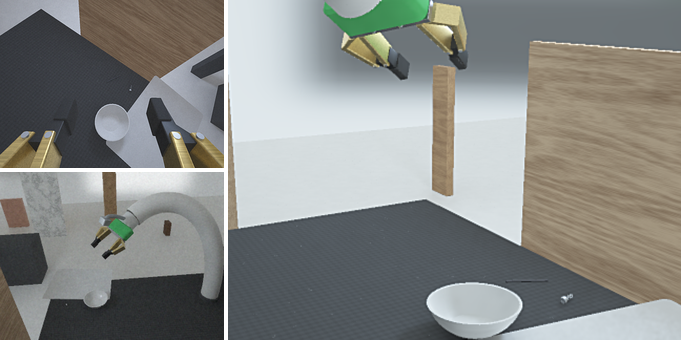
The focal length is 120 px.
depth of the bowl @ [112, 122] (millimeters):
418
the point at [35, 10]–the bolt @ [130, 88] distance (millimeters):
1460
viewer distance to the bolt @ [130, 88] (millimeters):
478
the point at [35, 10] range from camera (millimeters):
1272
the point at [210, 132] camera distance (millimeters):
1199
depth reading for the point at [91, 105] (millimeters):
429
